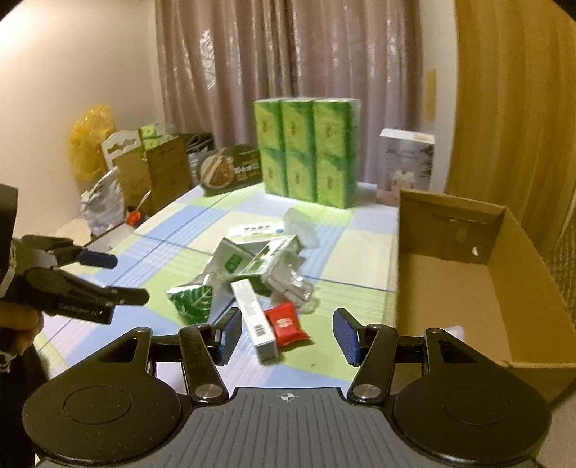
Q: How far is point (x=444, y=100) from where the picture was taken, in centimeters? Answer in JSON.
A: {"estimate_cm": 65.8}
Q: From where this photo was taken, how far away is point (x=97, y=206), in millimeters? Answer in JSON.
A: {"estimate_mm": 1037}
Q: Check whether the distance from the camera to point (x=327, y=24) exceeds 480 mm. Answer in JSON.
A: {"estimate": true}
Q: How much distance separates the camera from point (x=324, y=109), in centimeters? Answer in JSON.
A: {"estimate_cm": 51.9}
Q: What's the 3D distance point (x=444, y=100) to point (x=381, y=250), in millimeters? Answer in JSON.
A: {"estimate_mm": 603}
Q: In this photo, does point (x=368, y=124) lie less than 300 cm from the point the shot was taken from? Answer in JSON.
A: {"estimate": true}
